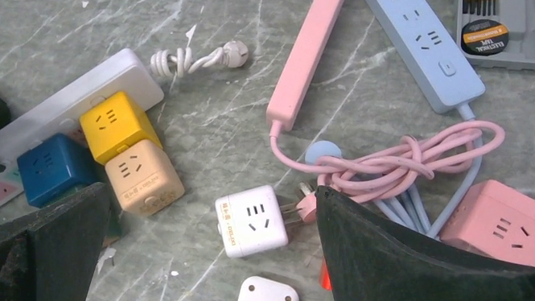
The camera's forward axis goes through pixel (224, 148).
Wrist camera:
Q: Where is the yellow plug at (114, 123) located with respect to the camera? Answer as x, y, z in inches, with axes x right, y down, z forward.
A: (-4.5, -1.0, 14.4)
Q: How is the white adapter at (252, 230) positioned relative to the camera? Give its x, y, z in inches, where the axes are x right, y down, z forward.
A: (1.0, 2.9, 12.4)
